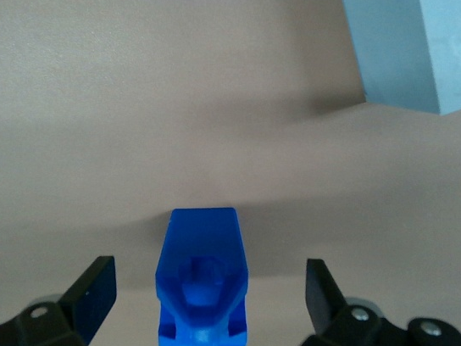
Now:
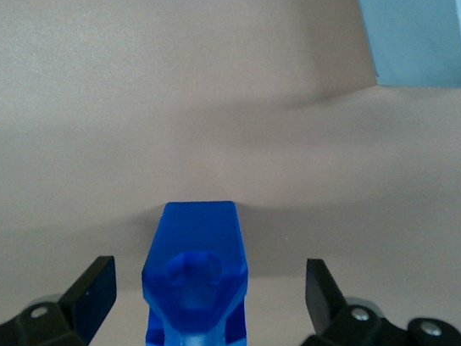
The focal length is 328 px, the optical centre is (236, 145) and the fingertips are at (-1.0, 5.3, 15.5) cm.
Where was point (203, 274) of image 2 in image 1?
[208, 275]
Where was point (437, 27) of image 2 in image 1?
[414, 60]
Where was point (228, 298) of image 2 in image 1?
[231, 297]
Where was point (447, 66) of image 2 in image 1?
[423, 94]
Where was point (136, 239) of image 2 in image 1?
[136, 240]
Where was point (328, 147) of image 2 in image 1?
[321, 156]
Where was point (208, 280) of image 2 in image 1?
[212, 280]
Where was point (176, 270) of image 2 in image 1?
[185, 271]
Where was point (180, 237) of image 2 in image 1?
[187, 241]
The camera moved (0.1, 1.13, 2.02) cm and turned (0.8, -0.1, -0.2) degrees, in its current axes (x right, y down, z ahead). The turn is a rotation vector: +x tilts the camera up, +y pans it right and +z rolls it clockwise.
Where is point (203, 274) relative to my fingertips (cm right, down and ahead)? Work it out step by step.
Match in image 1: (208, 275)
Lens distortion: small
Corrected for the turn = (208, 275) rotated by (-0.8, 0.1, 0.2) degrees = (208, 280)
Parallax in y = 280 - 274 = 6 px, too small to triangulate
Depth by eye ~ 14.9 cm
Right of the camera = (x - centre x) * depth / focal length = (203 - 236) * 14.9 / 328 = -1.5 cm
Down from the camera = (y - centre y) * depth / focal length = (274 - 145) * 14.9 / 328 = 5.9 cm
From the fingertips = (right, down, depth) - fingertips = (-1.5, 5.9, 14.9) - (-1.0, 5.3, 15.5) = (-0.5, 0.6, -0.6) cm
Is that point where the fingertips would close? yes
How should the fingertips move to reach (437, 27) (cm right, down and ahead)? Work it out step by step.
Match in image 1: (414, 60)
Lens distortion: small
Corrected for the turn = (414, 60) rotated by (-0.8, 0.1, 0.2) degrees = (414, 65)
Parallax in y = 65 - 27 = 38 px
Pixels from centre = 65 - 145 = -80 px
Depth = (focal length * move down - pixels from centre * move ahead) / parallax = (328 * 1.13 - (-80) * 2.02) / 38 = (370.64 - (-161.6)) / 38 = 532.24 / 38 = 14.0 cm
Right of the camera = (x - centre x) * depth / focal length = (437 - 236) * 14.0 / 328 = 8.6 cm
Down from the camera = (y - centre y) * depth / focal length = (27 - 145) * 14.0 / 328 = -5.0 cm
From the fingertips = (right, down, depth) - fingertips = (8.6, -5.0, 14.0) - (-1.0, 5.3, 15.5) = (9.6, -10.3, -1.5) cm
Is that point where the fingertips would close? no
